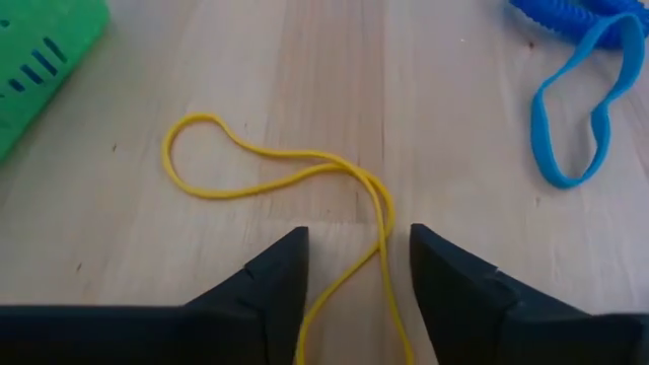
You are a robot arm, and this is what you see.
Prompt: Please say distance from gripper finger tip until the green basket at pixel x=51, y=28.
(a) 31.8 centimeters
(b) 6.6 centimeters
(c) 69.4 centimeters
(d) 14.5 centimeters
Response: d

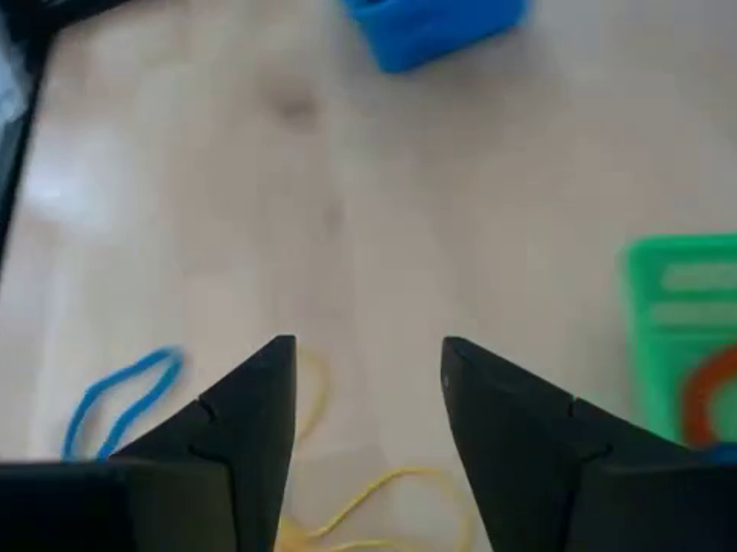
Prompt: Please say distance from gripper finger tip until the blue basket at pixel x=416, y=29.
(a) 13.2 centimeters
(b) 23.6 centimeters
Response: b

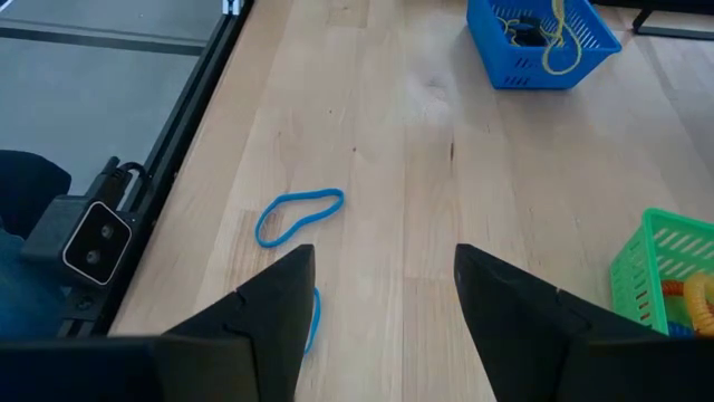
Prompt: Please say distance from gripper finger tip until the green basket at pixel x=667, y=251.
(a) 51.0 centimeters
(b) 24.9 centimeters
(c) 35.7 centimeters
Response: b

